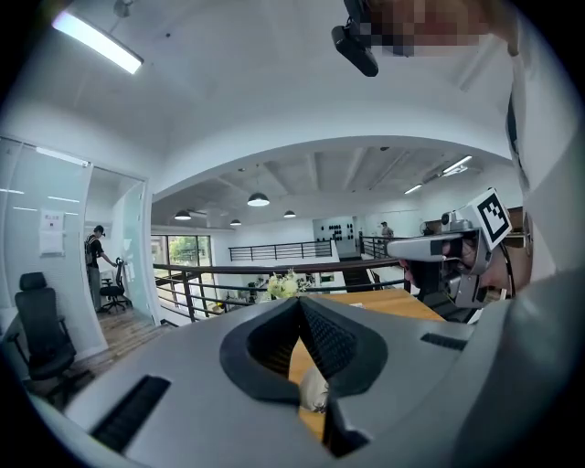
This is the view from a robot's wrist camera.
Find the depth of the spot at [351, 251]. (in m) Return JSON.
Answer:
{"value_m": 7.67}
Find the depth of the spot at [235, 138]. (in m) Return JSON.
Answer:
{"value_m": 1.36}
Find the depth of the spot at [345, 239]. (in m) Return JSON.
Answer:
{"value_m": 7.76}
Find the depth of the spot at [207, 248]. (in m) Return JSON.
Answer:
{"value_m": 6.81}
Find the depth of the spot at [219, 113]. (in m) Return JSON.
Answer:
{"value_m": 1.43}
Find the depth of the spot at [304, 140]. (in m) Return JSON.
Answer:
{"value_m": 1.18}
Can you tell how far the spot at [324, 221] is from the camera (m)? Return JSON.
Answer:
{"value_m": 7.89}
